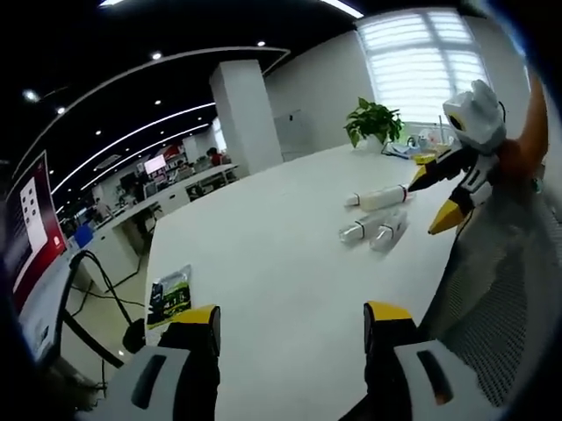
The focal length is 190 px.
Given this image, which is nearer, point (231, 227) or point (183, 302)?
point (183, 302)

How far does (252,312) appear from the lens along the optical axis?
246 mm

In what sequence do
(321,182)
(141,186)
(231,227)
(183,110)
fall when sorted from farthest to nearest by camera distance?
(183,110) → (141,186) → (321,182) → (231,227)

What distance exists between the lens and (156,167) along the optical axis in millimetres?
3701

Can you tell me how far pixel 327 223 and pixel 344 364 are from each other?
0.31 meters

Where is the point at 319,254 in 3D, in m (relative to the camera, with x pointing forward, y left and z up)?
(0.331, -0.053, -0.059)

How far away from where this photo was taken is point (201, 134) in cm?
512.8

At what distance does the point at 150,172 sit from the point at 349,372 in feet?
17.10

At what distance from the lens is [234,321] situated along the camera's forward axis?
236 millimetres

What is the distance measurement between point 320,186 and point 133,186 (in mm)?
3627

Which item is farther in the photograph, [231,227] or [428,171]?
[231,227]

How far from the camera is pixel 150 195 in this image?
106.60 inches

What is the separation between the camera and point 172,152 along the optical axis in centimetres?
481.5

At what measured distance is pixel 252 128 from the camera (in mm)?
2594

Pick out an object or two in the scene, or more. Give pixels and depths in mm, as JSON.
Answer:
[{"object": "dark packet", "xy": [169, 296], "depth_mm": 304}, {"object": "long tube", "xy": [380, 199], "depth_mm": 403}, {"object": "white table", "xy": [263, 255], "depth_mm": 370}, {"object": "potted plant", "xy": [376, 118], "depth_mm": 881}]

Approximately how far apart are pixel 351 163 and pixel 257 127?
227.2 centimetres

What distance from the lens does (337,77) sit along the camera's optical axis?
212.7 centimetres

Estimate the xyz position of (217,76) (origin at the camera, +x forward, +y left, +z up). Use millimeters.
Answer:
(2148, 1178, 2371)
